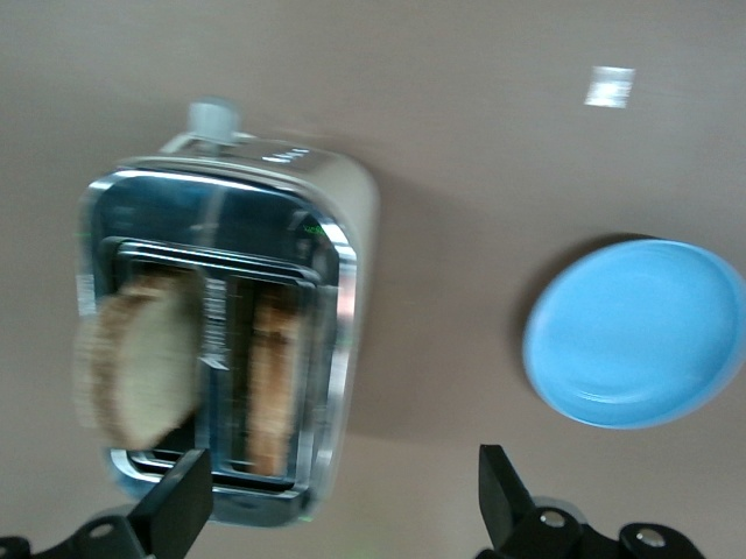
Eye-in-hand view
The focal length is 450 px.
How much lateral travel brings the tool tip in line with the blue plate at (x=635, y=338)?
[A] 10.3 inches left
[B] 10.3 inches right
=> [B] 10.3 inches right
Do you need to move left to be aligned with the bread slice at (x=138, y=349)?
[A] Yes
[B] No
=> [A] Yes
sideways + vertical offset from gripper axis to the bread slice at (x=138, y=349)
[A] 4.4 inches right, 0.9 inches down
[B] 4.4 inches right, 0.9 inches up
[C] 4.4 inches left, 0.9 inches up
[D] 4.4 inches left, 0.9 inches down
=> [C] 4.4 inches left, 0.9 inches up
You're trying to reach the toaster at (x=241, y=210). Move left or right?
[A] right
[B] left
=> [B] left
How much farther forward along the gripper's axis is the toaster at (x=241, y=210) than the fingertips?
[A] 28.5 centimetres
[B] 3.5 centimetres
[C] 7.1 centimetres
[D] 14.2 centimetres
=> [C] 7.1 centimetres
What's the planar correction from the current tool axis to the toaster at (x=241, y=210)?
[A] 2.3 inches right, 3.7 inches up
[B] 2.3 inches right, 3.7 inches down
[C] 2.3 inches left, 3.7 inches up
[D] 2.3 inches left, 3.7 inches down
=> [C] 2.3 inches left, 3.7 inches up
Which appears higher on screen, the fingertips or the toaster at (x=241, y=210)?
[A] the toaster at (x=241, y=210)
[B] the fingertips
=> [A] the toaster at (x=241, y=210)
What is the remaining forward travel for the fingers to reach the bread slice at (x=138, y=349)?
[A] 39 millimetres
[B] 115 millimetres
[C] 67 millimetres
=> [C] 67 millimetres
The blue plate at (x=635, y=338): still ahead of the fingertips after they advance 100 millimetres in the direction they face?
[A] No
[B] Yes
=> [B] Yes
